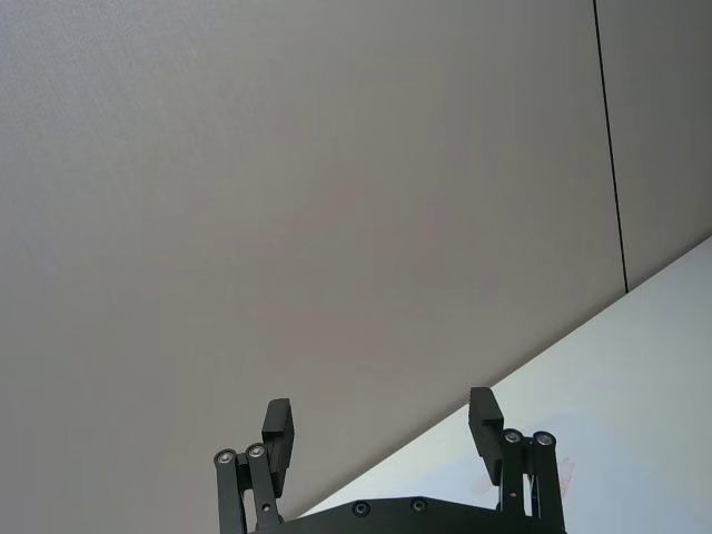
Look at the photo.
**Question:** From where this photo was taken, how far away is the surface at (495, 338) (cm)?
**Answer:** 45.0

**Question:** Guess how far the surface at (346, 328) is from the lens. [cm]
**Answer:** 36.2

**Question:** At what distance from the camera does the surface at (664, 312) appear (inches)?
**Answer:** 19.3

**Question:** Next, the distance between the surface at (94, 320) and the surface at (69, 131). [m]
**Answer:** 0.115

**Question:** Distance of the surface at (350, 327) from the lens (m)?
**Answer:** 0.364

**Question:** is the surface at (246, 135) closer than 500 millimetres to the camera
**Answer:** Yes

